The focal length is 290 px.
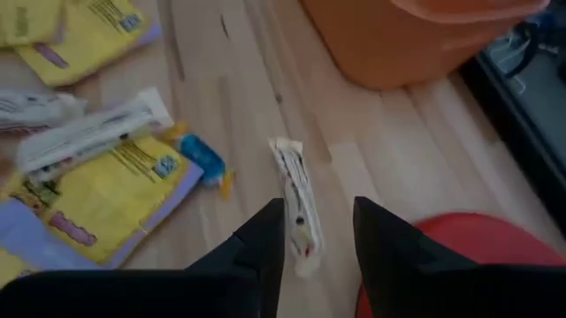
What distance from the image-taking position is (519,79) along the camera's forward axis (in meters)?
1.645

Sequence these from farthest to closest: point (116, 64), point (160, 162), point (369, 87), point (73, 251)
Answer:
point (369, 87) > point (116, 64) > point (160, 162) > point (73, 251)

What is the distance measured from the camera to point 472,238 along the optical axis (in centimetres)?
16.4

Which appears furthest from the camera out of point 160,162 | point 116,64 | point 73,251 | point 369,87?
point 369,87

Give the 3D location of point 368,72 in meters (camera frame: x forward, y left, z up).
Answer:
(0.211, -0.061, 0.065)

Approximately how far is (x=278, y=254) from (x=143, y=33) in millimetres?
190

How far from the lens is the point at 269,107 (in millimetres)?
206

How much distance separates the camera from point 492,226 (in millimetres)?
171

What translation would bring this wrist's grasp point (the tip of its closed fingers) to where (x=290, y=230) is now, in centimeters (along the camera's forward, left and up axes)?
(5.7, 0.8, -2.2)

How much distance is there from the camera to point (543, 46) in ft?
5.946

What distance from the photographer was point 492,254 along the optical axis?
0.527ft

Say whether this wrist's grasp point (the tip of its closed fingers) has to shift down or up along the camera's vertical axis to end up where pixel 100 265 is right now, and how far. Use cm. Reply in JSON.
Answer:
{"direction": "down", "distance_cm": 3.2}

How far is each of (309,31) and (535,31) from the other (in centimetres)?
179.0

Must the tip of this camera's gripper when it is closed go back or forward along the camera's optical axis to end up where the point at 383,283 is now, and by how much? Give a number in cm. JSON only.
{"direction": "back", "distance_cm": 3.3}

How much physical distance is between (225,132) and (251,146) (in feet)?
0.063

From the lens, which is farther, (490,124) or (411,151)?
(490,124)

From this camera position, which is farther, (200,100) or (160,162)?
(200,100)

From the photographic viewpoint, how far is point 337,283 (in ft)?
0.538

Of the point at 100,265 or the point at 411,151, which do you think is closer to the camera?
the point at 100,265

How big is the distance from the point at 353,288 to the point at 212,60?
0.596 ft

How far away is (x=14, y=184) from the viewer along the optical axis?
148 millimetres

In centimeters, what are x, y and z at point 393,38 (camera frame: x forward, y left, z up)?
(17.5, -6.6, 7.5)

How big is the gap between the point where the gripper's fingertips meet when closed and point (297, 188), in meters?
0.066

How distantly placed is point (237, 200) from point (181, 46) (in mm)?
126

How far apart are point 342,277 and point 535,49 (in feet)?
5.856

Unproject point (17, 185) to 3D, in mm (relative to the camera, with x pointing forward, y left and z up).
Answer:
(147, 139, -13)

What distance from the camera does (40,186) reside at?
5.75 inches
